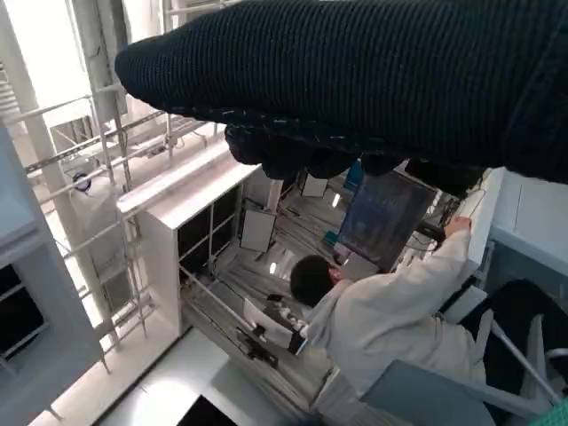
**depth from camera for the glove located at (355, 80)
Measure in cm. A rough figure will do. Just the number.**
6

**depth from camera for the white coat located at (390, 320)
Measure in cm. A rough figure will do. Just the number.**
99

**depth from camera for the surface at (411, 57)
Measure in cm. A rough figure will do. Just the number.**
6

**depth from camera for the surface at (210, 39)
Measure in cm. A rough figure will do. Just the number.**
7

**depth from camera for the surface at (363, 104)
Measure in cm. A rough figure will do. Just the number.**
6

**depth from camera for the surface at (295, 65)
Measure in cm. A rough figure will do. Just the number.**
6

